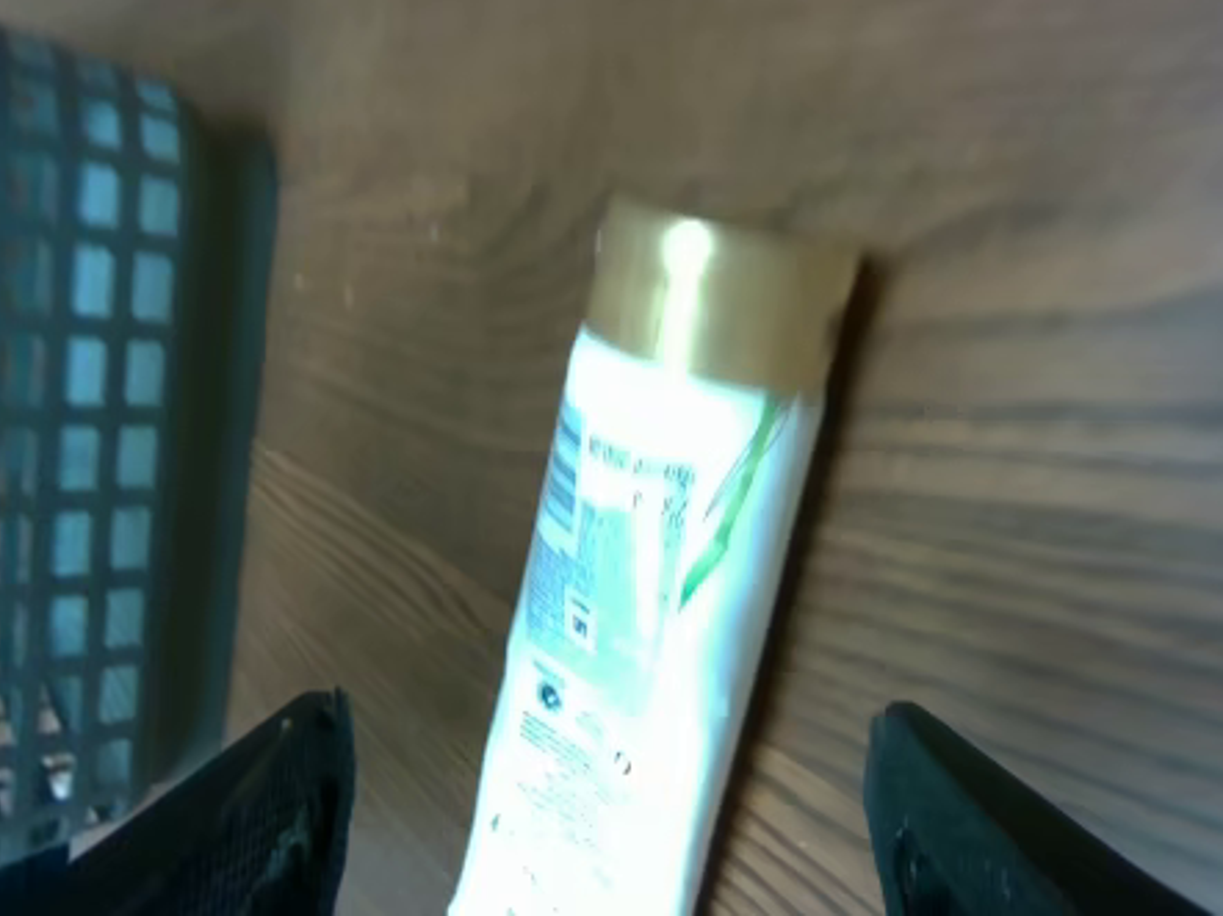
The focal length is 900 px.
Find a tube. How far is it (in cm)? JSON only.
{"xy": [690, 413], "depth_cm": 16.2}
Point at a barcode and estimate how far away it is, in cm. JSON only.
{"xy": [568, 444], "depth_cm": 18.3}
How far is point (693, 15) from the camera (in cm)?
21.7
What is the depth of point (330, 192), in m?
0.366
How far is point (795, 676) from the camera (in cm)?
18.8
